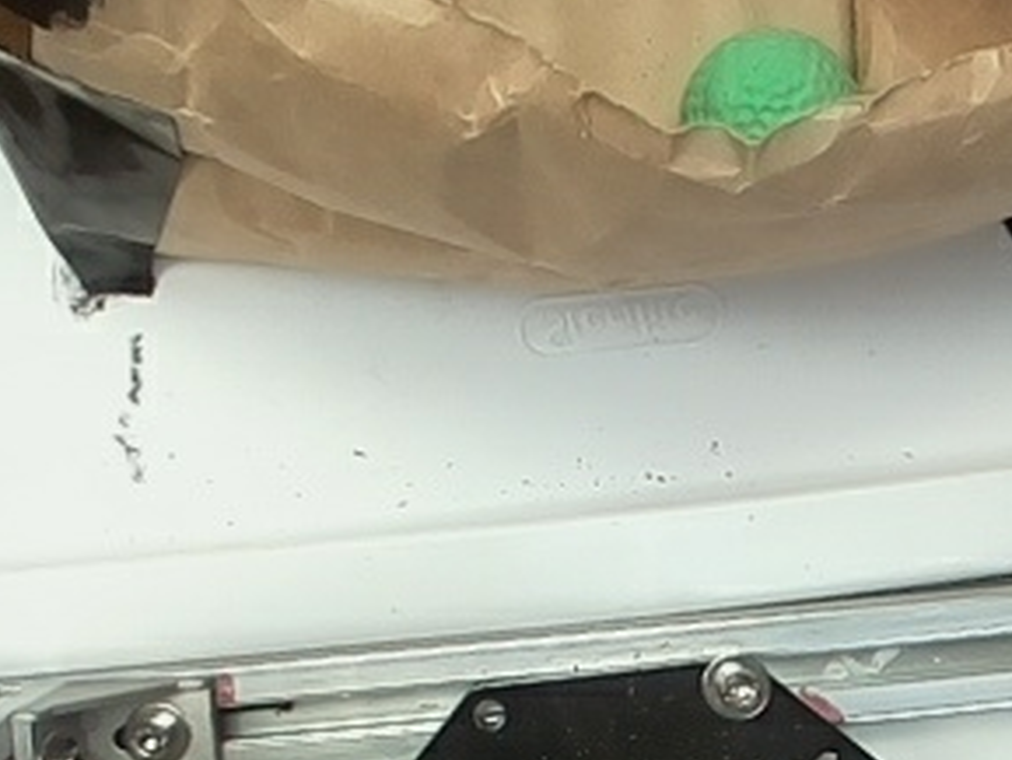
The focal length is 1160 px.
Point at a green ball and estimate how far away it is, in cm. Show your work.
Position in the image: (761, 78)
Edges: (684, 120), (828, 48)
Span in pixels = √((828 - 684)² + (120 - 48)²) = 161 px
Real span ≈ 3.6 cm
Distance from the camera = focal length · real span / span in pixels = 1160 · 3.6 / 161 = 25.9 cm
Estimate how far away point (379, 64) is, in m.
0.155
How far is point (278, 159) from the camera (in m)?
0.184
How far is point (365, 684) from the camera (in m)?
0.292
